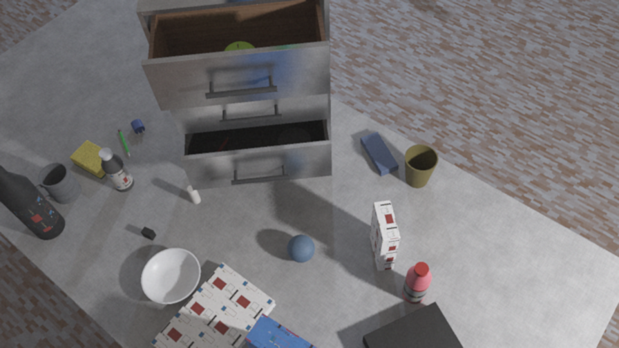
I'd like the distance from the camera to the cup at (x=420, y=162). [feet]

4.5 feet

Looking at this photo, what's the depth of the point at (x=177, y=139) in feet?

4.9 feet

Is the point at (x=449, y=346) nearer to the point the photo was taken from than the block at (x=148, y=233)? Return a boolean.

True

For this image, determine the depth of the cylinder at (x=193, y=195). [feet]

4.4 feet

